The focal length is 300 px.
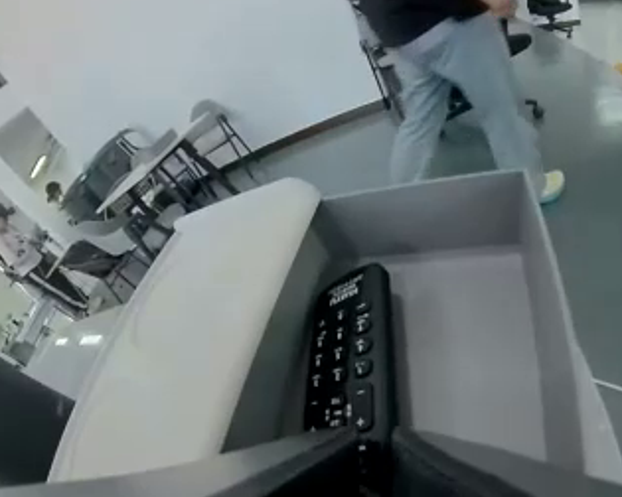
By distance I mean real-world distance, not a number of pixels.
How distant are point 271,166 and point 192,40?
4.360 ft

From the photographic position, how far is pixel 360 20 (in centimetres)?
199.8

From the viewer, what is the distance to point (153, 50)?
8.066 feet

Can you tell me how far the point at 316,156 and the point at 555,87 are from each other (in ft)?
6.043

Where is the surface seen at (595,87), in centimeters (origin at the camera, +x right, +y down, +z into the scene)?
(174.8, -113.5, 128.9)

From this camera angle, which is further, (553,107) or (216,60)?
(216,60)

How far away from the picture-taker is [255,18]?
215.7 centimetres

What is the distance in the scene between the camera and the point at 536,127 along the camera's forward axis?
1.320 metres

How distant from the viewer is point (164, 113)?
115.69 inches

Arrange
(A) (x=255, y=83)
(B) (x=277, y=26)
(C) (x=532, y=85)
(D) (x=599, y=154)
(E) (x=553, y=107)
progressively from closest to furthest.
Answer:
(D) (x=599, y=154) < (E) (x=553, y=107) < (C) (x=532, y=85) < (B) (x=277, y=26) < (A) (x=255, y=83)

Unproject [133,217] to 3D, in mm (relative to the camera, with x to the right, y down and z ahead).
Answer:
(-924, -171, 1505)

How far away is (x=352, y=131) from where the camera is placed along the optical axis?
7.950 feet

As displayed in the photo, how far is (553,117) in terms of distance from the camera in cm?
130.4

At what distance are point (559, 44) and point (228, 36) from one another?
2928 mm

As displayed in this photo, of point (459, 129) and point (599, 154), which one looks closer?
point (599, 154)

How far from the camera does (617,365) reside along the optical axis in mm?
530

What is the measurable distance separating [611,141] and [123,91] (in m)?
3.972
